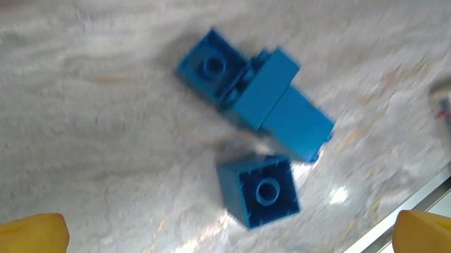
Input: From the fingertips, how far forward (along the gripper axis) is the single blue lego at (261, 192)? Answer in m. Return JSON.
Output: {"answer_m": 0.072}
Input: Looking at this frame, should the TCP go left to align with the single blue lego at (261, 192)? Return JSON.
Output: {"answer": false}
